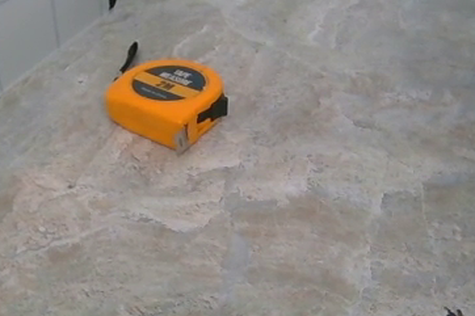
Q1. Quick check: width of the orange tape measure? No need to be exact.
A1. 62 mm

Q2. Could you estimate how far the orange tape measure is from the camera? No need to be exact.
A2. 268 mm

